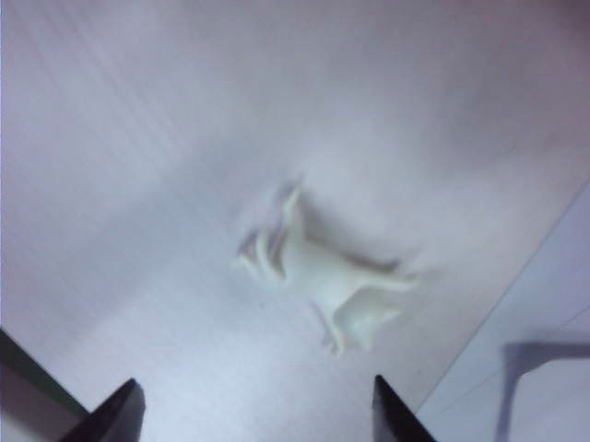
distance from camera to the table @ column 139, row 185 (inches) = 6
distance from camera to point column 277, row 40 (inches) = 6
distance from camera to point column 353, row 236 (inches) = 6
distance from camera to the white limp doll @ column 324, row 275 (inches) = 6
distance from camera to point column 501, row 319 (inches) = 6
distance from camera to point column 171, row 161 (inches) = 6
